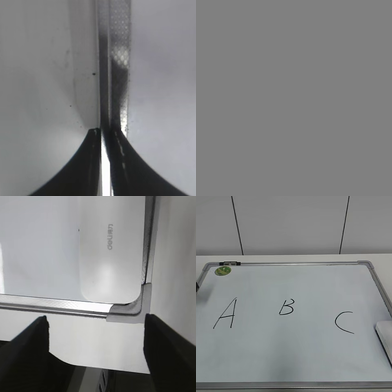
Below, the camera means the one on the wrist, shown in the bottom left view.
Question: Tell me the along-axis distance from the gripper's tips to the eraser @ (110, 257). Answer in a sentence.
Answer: In the gripper's forward direction, the gap from the tips to the eraser @ (110, 257) measures 8.5 cm.

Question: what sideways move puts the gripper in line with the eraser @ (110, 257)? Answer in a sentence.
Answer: The side offset from the fingertips to the eraser @ (110, 257) works out to 1.7 cm to the right.

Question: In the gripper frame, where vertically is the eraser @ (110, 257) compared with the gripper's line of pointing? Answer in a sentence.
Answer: The TCP, moving up or down in the tool frame to center on the eraser @ (110, 257), needs to go 2.0 cm up.

